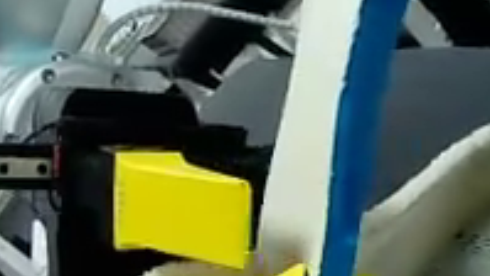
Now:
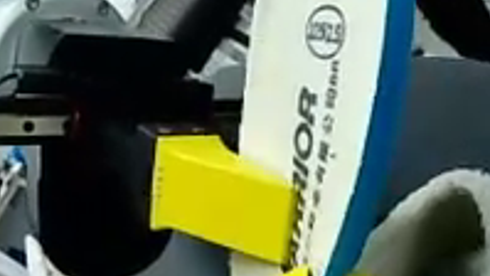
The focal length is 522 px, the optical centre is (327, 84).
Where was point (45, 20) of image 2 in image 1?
moved
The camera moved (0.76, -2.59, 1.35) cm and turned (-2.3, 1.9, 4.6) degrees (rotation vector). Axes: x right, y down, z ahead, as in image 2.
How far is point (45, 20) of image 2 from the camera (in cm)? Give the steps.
Same point in image 1: it moved, so can't triangulate
Estimated depth ≈ 23.9 cm
